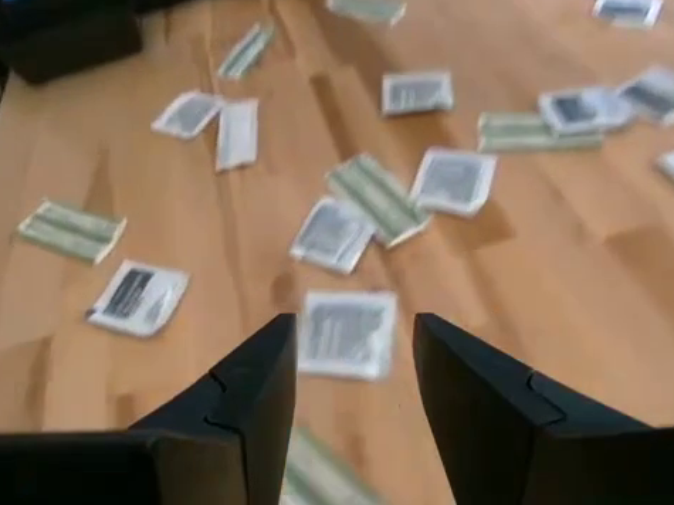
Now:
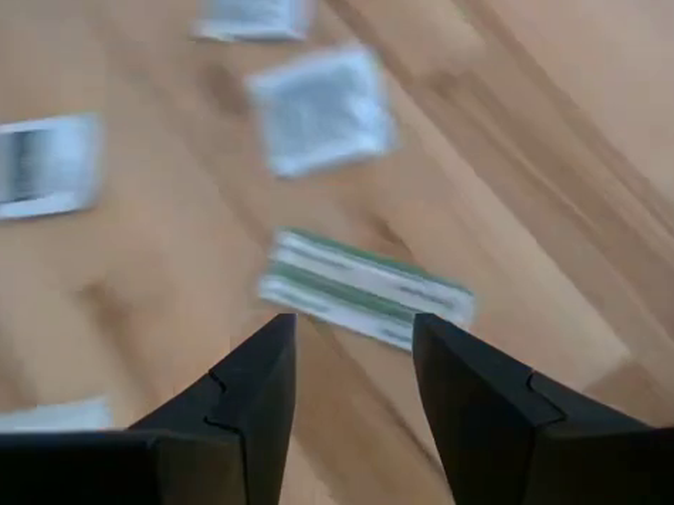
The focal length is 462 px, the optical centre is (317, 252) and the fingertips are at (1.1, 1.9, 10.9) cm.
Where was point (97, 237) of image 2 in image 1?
[149, 362]
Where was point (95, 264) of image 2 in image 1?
[138, 381]
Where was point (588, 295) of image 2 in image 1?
out of view
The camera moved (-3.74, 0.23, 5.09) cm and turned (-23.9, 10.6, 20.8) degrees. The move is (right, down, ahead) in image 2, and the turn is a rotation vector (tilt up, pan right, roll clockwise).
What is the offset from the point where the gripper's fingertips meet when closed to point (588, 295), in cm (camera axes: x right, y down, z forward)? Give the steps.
Match in image 1: out of view, so can't triangulate
Depth by eye ≈ 19.5 cm
Right of the camera = (x − centre x) × depth / focal length = (588 − 317) × 19.5 / 462 = 11.4 cm
Down from the camera = (y − centre y) × depth / focal length = (295 − 252) × 19.5 / 462 = 1.8 cm
Offset = (right, down, depth) − fingertips = (11.4, 1.8, 19.5) − (1.1, 1.9, 10.9) = (10.3, -0.1, 8.6) cm
Between the fingers? no
